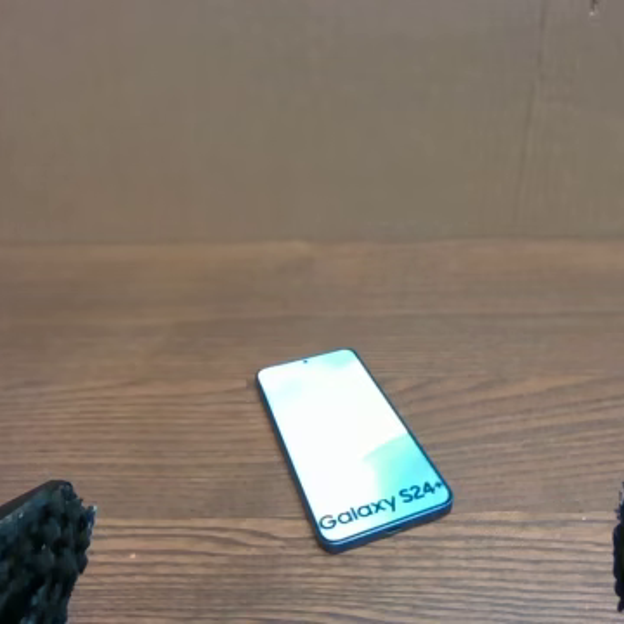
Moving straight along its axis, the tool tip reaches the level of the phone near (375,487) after 16.2 centimeters.
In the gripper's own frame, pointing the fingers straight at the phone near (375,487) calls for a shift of 0.9 centimeters to the right and 14.7 centimeters down.
